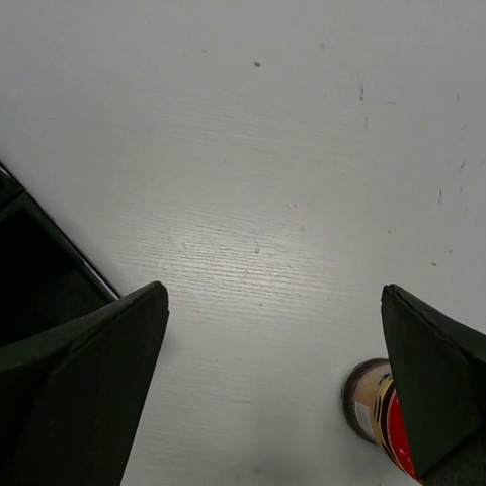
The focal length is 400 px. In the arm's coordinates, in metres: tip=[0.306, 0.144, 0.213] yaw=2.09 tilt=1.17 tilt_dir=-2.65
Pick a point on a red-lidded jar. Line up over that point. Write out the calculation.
Red-lidded jar: at (367, 400)
Going straight down, the gripper lands at: (265, 333)
Offset right in the picture ≈ 0.066 m
Offset up in the picture ≈ -0.048 m
Picture right, in the arm's axes = (cos(yaw), sin(yaw)) = (cos(2.09), sin(2.09)) = (-0.496, 0.868)
Picture up, in the arm's axes = (-sin(yaw), cos(yaw)) = (-0.868, -0.496)
Move = offset right × picture right + offset up × picture up = 0.066 × (-0.496, 0.868) + (-0.048) × (-0.868, -0.496) = (0.009, 0.081) m
New position = tip + move = (0.306, 0.144) + (0.009, 0.081) = (0.315, 0.225) m
Length of the move = √(0.009² + 0.081²) = 0.081 m
Lined up already (within 0.02 m)? 0.081 ≥ 0.02, so no
